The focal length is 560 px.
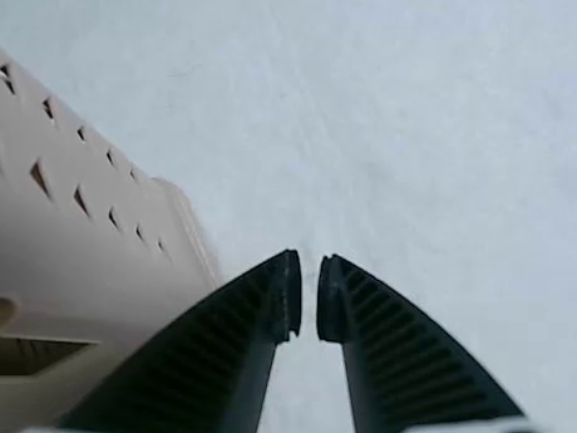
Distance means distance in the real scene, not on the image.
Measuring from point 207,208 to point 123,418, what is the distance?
0.502ft

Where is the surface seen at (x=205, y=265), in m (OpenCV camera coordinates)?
(-0.032, 0.019, 0.223)

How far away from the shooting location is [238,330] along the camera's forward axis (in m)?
0.109

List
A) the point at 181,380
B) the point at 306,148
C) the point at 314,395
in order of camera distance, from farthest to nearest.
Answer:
1. the point at 306,148
2. the point at 314,395
3. the point at 181,380

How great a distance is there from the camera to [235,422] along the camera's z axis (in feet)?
0.306

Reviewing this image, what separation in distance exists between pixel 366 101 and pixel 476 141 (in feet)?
0.158

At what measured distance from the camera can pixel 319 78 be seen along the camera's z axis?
0.242m

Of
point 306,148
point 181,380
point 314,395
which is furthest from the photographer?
point 306,148

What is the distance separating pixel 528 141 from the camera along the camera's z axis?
216 mm

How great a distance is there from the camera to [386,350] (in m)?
0.101

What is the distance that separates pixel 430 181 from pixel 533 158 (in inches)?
1.61

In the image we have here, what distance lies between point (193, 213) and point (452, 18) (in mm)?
138

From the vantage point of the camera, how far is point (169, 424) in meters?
0.085

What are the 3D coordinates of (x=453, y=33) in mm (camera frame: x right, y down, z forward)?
(71, -79, 236)

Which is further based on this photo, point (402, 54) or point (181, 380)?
point (402, 54)

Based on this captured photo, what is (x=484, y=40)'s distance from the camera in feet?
0.761

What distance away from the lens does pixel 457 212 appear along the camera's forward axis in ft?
0.703

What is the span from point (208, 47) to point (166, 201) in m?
0.083

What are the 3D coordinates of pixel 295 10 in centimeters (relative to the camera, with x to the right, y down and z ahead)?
(0.3, -9.3, 25.4)

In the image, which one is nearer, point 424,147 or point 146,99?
point 424,147

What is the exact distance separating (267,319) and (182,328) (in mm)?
18

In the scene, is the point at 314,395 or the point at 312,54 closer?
the point at 314,395

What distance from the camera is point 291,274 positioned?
0.439ft
